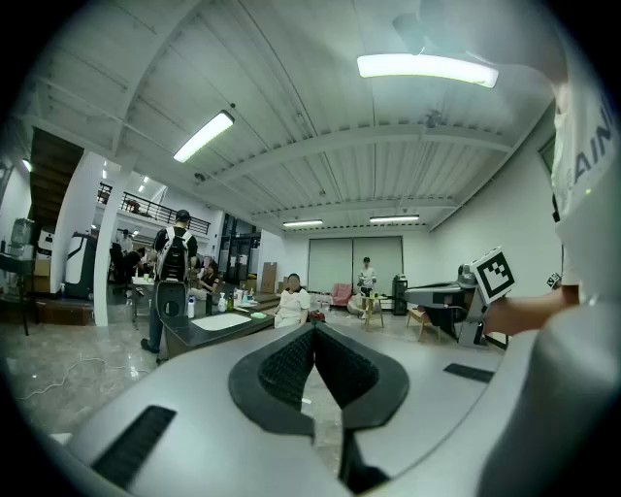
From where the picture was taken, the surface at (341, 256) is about 17.0 feet away.
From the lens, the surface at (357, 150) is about 5.9 feet away.
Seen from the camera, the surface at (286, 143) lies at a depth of 5.7 feet.
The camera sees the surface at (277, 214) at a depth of 13.4 feet.
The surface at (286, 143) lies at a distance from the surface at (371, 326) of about 12.8 feet.
